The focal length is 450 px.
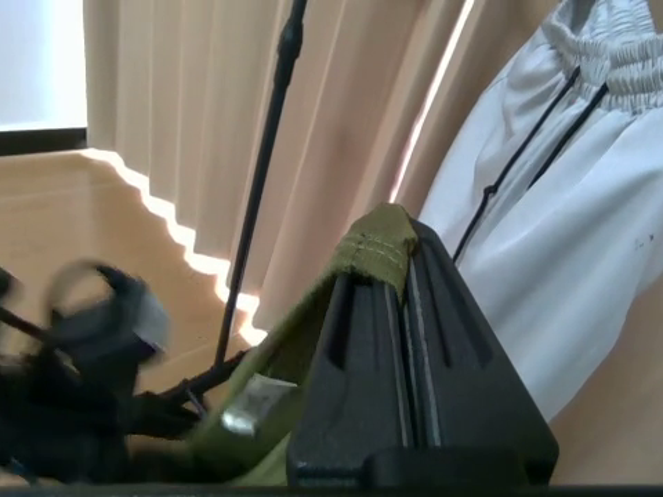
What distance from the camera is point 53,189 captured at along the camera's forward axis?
59.48 inches

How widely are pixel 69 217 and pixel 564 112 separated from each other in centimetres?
145.6

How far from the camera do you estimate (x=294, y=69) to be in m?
0.83

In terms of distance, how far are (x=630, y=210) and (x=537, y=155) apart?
0.13 meters

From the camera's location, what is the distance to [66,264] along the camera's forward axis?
1.27 metres

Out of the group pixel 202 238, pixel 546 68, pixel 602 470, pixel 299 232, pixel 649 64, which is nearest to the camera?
pixel 649 64

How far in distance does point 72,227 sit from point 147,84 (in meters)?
0.53

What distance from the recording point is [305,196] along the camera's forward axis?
874 millimetres

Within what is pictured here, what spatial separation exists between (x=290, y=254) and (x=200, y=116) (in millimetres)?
392

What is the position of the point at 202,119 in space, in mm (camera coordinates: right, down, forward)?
(-289, -291, 1023)

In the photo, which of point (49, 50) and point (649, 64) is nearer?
point (649, 64)

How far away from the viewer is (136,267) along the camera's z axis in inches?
51.79

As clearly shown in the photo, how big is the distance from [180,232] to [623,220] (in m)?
1.28

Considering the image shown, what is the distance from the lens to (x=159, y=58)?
1.09m

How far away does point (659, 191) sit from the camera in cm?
26.8

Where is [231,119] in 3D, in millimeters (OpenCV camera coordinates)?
(-215, -280, 982)

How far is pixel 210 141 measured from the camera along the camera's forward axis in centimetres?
102.2

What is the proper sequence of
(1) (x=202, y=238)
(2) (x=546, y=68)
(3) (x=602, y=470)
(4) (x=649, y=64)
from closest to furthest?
1. (4) (x=649, y=64)
2. (2) (x=546, y=68)
3. (3) (x=602, y=470)
4. (1) (x=202, y=238)

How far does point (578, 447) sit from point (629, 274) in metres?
0.51

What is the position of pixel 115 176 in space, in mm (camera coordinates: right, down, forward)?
(-697, -235, 1484)

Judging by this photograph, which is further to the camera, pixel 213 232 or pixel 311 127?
pixel 213 232

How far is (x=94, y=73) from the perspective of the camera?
1.30m

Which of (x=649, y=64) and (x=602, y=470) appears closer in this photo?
(x=649, y=64)
